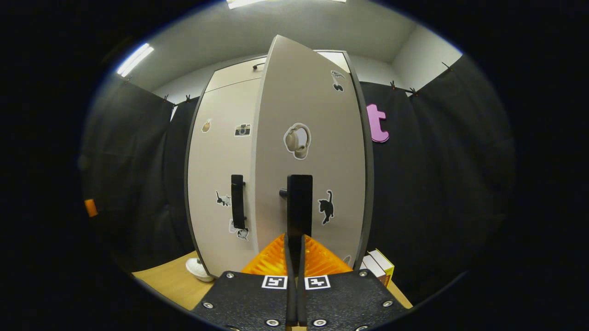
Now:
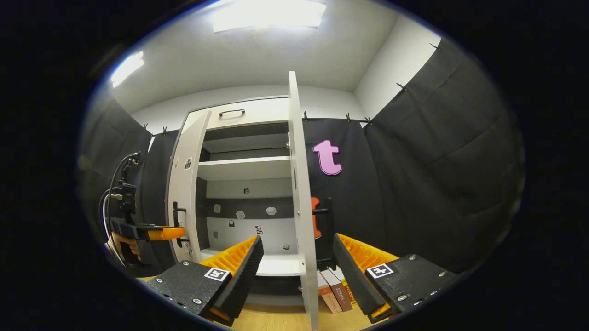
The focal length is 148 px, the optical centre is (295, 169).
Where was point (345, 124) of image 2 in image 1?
[391, 91]
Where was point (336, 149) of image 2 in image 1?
[383, 114]
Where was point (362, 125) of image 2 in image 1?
[408, 95]
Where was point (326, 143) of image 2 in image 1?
[372, 107]
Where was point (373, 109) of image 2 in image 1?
[416, 82]
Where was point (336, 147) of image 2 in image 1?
[383, 112]
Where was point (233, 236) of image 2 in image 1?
hidden
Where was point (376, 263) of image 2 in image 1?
on the gripper
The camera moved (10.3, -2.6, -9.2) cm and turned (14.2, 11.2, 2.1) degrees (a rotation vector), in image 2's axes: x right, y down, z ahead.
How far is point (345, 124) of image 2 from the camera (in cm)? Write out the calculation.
Same point in image 1: (391, 91)
Lens distortion: too large to triangulate
Depth by eye: about 113.4 cm
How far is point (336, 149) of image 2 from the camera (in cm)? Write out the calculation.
Same point in image 1: (383, 114)
Lens distortion: too large to triangulate
Depth by eye: about 103.7 cm
